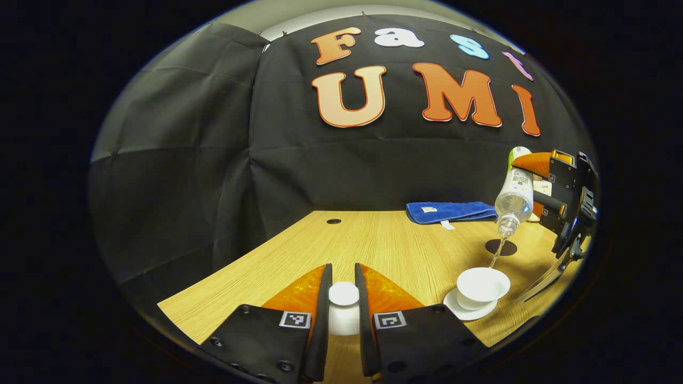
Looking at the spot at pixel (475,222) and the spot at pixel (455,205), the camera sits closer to the spot at pixel (475,222).
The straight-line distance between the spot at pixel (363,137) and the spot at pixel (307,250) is 520mm.
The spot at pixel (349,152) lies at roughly 689mm from the camera.
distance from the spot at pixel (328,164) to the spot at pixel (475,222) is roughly 649mm
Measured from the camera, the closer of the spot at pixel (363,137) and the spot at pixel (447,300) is the spot at pixel (447,300).
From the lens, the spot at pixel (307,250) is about 407mm away.
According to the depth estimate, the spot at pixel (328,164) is 722mm from the camera.
